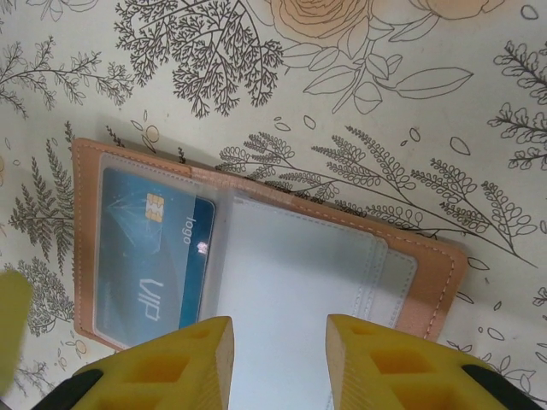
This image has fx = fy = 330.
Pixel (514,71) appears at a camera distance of 9.0 cm.
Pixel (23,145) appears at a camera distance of 18.5 cm.
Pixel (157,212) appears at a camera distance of 13.9 cm.
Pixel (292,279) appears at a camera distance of 12.7 cm.
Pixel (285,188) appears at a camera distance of 12.5 cm.
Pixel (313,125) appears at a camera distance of 11.6 cm.
